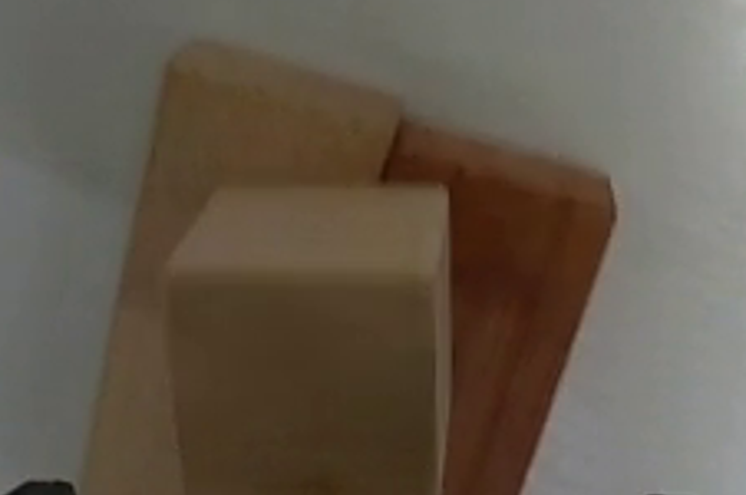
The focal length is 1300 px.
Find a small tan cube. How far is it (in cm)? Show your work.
Pixel: (305, 292)
Opposite edges: (169, 349), (447, 349)
Size in the image = 447 - 169 = 278 px
True size ≈ 3.0 cm
Depth = focal length · true size / size in the image = 1300 · 3.0 / 278 = 14.0 cm
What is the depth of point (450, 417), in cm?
17.5
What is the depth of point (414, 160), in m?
0.16
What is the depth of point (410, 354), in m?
0.14
